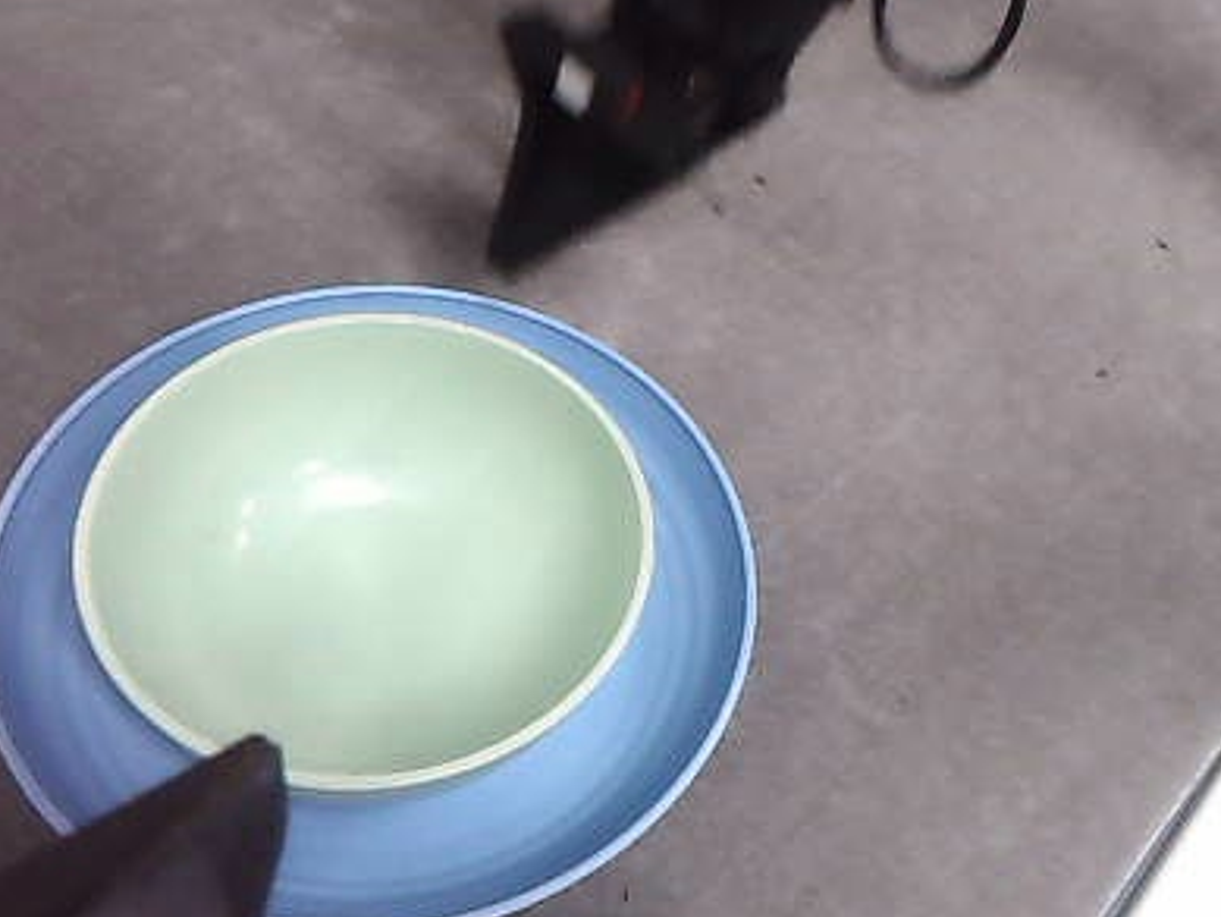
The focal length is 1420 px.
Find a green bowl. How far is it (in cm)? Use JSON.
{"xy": [362, 541], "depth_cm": 37.0}
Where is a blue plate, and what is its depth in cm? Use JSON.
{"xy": [654, 689], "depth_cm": 34.9}
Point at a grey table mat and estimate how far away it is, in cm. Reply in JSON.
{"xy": [1109, 299], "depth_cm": 54.4}
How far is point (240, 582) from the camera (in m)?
0.35
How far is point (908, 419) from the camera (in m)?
0.49
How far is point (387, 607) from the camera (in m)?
0.36
